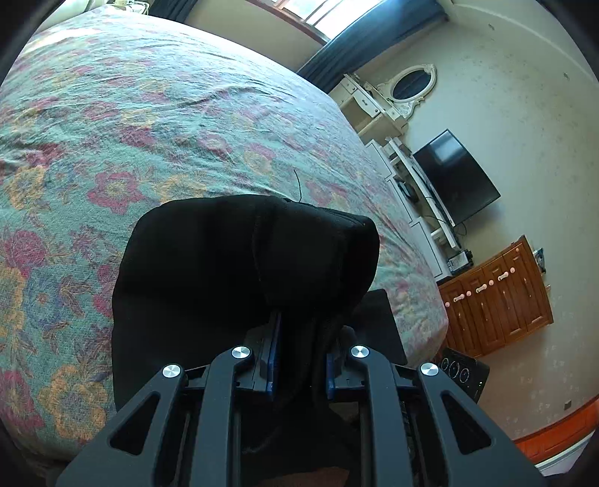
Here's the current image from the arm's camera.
**Question:** Give the depth of the surface at (426, 152) relative to the camera. [centimeters]
**Answer:** approximately 181.7 cm

**Question:** Of the surface at (417, 412) and the surface at (293, 64), which has the smaller depth?
**Answer:** the surface at (417, 412)

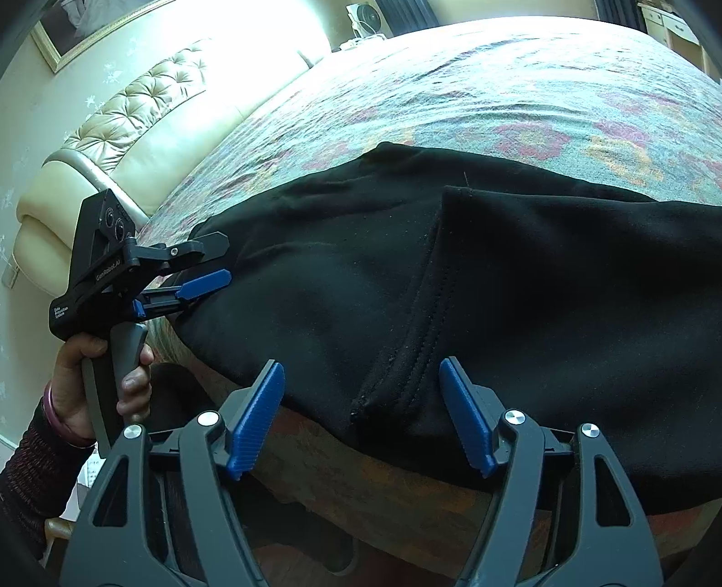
**Question:** Give the depth of the surface at (588, 202) relative to the camera. [centimeters]
**Answer:** approximately 10.4 cm

**Question:** Of the surface at (368, 272) and the surface at (295, 151), which has the smaller depth?
**Answer:** the surface at (368, 272)

